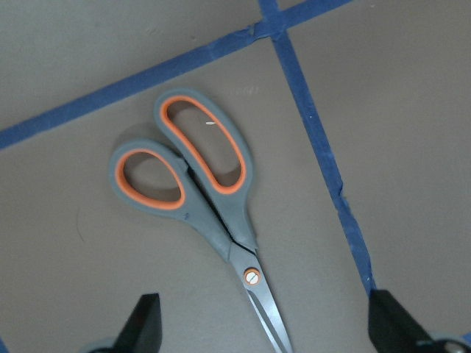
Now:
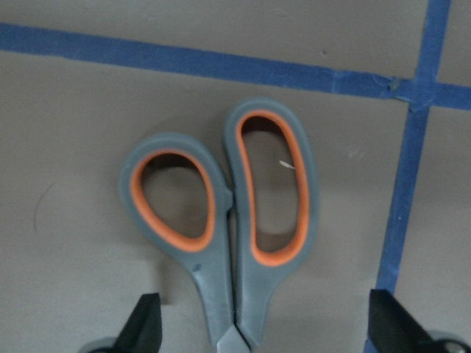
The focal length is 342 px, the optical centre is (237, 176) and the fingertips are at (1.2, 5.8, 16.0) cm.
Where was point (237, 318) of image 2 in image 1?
[232, 236]
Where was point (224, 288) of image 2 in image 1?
[212, 220]
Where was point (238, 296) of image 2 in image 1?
[224, 222]
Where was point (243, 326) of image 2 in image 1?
[239, 240]
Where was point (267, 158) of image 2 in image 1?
[197, 125]
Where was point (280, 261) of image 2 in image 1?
[237, 187]
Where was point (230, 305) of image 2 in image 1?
[223, 230]
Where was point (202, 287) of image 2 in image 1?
[197, 227]
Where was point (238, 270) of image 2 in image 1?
[214, 205]
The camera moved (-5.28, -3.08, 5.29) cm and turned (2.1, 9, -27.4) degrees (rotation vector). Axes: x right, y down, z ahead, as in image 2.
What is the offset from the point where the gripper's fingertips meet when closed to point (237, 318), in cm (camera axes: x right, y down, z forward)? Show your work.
Same point in image 1: (232, 236)
Lens distortion: small
With the camera's turn undone = (232, 236) rotated by (-2.1, -9, 27.4) degrees = (148, 228)
Disparity in y = 228 - 318 = -90 px
Pixels from centre = 228 - 176 = 52 px
Depth = (focal length × move down - pixels from centre × move ahead) / disparity = (342 × (-3.08) - 52 × 5.29) / (-90) = (-1053.36 - 275.08) / (-90) = -1328.44 / (-90) = 14.8 cm
Right of the camera = (x - centre x) × depth / focal length = (237 - 237) × 14.8 / 342 = 0.0 cm
Down from the camera = (y - centre y) × depth / focal length = (318 - 176) × 14.8 / 342 = 6.1 cm
From the fingertips = (right, down, depth) - fingertips = (0.0, 6.1, 14.8) - (1.2, 5.8, 16.0) = (-1.2, 0.3, -1.2) cm
Between the fingers? yes
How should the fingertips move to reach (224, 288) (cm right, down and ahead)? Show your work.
Same point in image 1: (212, 220)
Lens distortion: small
With the camera's turn undone = (212, 220) rotated by (-2.1, -9, 27.4) degrees = (137, 204)
Disparity in x = 137 - 224 = -87 px
Pixels from centre = 137 - 237 = -100 px
Depth = (focal length × move right - pixels from centre × move ahead) / disparity = (342 × (-5.28) - (-100) × 5.29) / (-87) = (-1805.76 - (-529)) / (-87) = -1276.76 / (-87) = 14.7 cm
Right of the camera = (x - centre x) × depth / focal length = (224 - 237) × 14.7 / 342 = -0.6 cm
Down from the camera = (y - centre y) × depth / focal length = (288 - 176) × 14.7 / 342 = 4.8 cm
From the fingertips = (right, down, depth) - fingertips = (-0.6, 4.8, 14.7) - (1.2, 5.8, 16.0) = (-1.8, -1.0, -1.3) cm
Between the fingers? maybe
